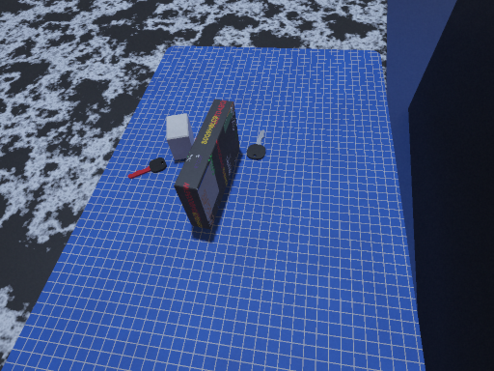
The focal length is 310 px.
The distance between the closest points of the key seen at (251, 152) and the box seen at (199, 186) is 11 millimetres.
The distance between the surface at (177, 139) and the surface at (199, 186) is 121 millimetres.
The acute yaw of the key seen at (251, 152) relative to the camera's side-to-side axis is 74 degrees.
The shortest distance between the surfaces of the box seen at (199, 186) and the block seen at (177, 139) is 32 millimetres.
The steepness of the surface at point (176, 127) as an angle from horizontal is 0 degrees.
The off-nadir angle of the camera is 35 degrees.
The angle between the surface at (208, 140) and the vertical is 90 degrees.
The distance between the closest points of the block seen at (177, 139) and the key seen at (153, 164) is 12 millimetres.
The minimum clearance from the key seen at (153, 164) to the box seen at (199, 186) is 65 millimetres.
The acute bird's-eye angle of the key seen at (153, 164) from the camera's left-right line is 26 degrees.
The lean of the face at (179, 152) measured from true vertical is 0 degrees.
